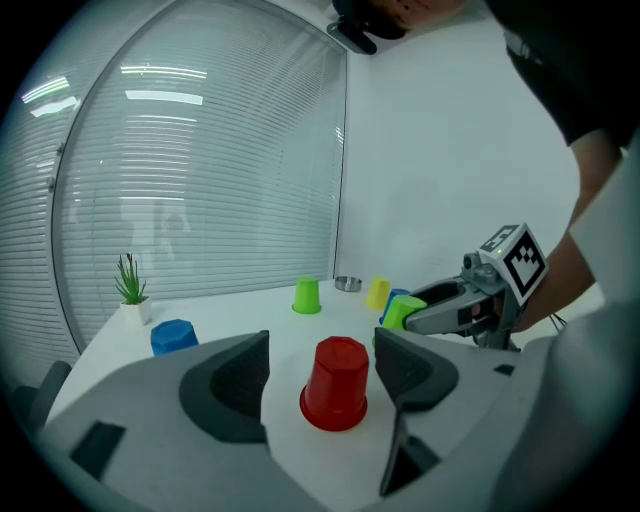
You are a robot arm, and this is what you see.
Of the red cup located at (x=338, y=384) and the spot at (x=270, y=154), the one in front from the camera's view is the red cup located at (x=338, y=384).
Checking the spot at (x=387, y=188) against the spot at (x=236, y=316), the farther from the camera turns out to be the spot at (x=387, y=188).
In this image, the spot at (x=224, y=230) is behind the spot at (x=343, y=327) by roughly 12.2 cm.
